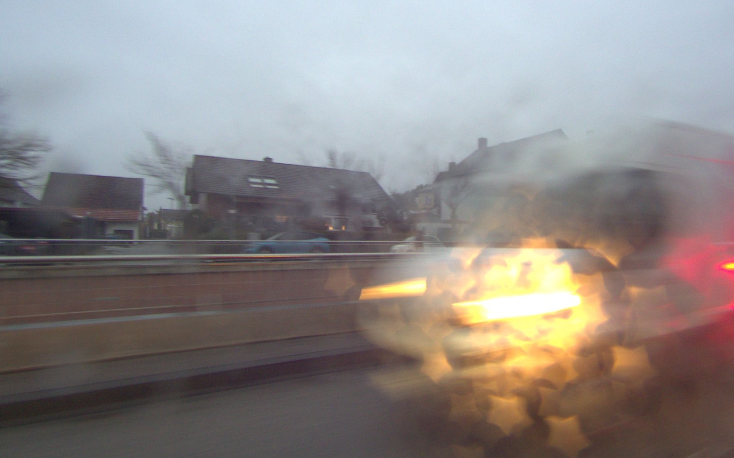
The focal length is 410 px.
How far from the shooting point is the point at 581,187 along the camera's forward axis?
4.25 meters

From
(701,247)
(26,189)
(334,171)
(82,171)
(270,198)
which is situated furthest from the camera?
(82,171)

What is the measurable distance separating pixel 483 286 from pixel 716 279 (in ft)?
7.30

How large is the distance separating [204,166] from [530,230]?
12780mm

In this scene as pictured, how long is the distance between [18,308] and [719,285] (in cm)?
1391

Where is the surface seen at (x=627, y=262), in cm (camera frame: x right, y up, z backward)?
(202, -25, -318)

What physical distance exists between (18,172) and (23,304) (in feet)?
56.6

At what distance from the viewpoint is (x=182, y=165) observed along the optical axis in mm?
14065

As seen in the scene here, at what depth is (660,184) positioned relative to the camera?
363cm

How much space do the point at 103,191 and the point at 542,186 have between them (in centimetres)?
6353

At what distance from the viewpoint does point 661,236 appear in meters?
3.13

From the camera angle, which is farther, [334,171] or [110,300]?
[334,171]

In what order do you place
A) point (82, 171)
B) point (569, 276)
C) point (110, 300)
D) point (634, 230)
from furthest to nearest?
1. point (82, 171)
2. point (110, 300)
3. point (634, 230)
4. point (569, 276)

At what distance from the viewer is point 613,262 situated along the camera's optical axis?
3.15 metres

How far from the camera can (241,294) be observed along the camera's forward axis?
13.3 m

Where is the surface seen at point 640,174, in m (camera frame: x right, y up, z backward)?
(2.50, 0.48, -3.72)

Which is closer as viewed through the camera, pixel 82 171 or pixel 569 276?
pixel 569 276

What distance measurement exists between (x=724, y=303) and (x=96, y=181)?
66.3 m

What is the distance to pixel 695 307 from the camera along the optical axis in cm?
357

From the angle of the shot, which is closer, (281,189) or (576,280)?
(576,280)

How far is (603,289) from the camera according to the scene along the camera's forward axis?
312 cm

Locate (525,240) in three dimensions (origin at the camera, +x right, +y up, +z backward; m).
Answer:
(1.45, -0.10, -3.77)

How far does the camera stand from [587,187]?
171 inches
